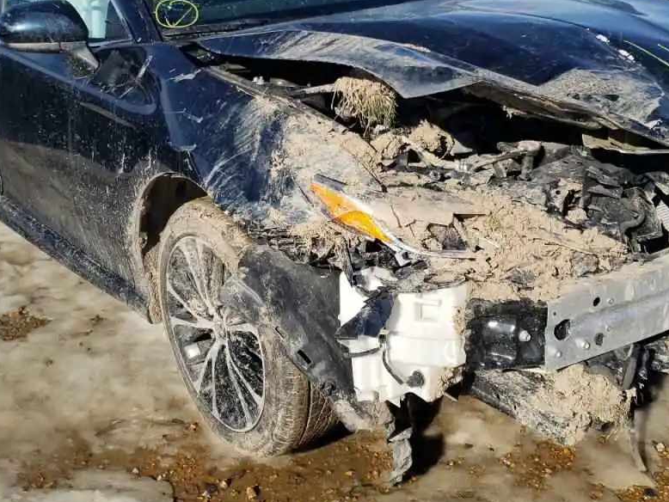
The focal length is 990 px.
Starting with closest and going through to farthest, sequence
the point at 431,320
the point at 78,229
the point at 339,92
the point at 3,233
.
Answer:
1. the point at 431,320
2. the point at 339,92
3. the point at 78,229
4. the point at 3,233

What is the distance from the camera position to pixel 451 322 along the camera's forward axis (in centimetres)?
244

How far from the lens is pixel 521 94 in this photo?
2.70 m

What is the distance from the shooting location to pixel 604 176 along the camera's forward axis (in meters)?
2.71

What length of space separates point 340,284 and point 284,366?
45 cm

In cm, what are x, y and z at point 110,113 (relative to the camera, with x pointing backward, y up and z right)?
(-329, 46, -75)

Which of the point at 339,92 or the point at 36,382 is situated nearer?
the point at 339,92

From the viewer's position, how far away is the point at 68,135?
3.55 meters

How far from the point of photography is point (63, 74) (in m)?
3.54

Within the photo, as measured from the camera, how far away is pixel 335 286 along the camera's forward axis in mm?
2511

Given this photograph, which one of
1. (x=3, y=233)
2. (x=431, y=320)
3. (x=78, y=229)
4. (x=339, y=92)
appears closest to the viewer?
(x=431, y=320)

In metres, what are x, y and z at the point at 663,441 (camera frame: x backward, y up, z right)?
(-3.23, -0.61, 1.06)

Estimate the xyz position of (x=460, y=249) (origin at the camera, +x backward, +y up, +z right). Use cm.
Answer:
(-246, 0, 31)

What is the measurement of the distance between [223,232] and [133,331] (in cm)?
136

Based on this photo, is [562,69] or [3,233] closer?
[562,69]

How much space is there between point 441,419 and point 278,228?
112 cm

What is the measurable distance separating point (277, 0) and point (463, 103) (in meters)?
0.90

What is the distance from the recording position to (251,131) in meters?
2.80

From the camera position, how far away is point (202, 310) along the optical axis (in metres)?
3.19

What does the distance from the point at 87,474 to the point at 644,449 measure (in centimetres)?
178

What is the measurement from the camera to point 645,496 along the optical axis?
2.98 m

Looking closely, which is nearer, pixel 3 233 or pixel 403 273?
pixel 403 273

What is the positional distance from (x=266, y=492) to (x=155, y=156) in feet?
3.60
